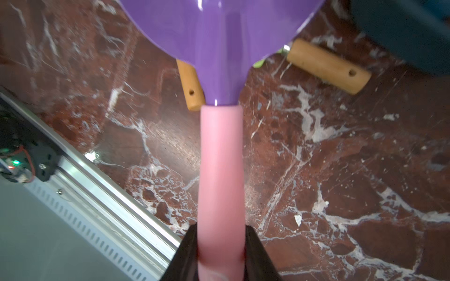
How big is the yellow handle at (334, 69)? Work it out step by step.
True span: about 8.0 cm
Edges: (291, 47), (364, 85)
Span in pixels = sqrt((364 - 291)^2 + (85 - 47)^2) = 82 px
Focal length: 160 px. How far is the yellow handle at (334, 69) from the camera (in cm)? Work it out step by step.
Depth = focal length * true span / span in pixels = 160 * 8.0 / 82 = 15.6 cm
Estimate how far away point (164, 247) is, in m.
0.271
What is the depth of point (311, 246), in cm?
22.7
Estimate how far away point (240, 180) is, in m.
0.066
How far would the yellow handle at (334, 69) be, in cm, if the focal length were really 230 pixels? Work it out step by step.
Depth = focal length * true span / span in pixels = 230 * 8.0 / 82 = 22.4 cm
